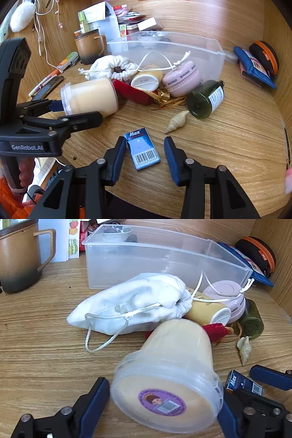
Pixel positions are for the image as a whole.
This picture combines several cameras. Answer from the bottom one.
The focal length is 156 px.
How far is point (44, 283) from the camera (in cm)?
19.7
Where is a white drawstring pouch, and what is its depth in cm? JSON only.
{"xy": [138, 301], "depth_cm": 12.1}
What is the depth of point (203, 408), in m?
0.07
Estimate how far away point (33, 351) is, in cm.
12.1
